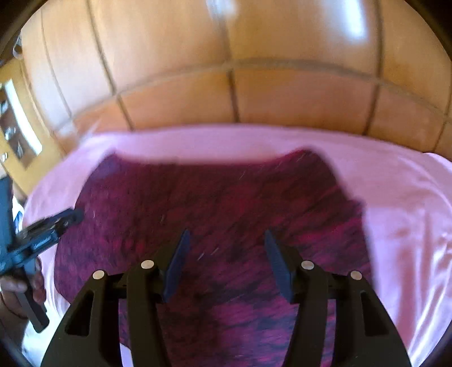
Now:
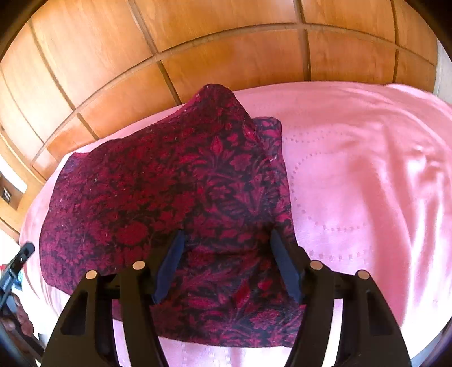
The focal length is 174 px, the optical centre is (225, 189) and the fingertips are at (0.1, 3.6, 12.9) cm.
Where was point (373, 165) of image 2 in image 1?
[414, 254]
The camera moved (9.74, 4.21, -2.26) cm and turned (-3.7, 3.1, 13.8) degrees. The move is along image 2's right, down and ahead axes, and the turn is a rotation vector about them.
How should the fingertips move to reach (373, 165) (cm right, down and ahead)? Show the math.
Match in image 1: (414, 254)
Lens distortion: too large to triangulate
Estimated depth ≈ 18.9 cm
Right of the camera ≈ 22.4 cm
Down from the camera ≈ -3.6 cm
From the fingertips = (right, down, depth) − fingertips = (22.4, -3.6, 18.9) − (0.1, 3.6, 12.9) = (22.3, -7.2, 6.0) cm
If I closed now, would that point be between the fingertips? no
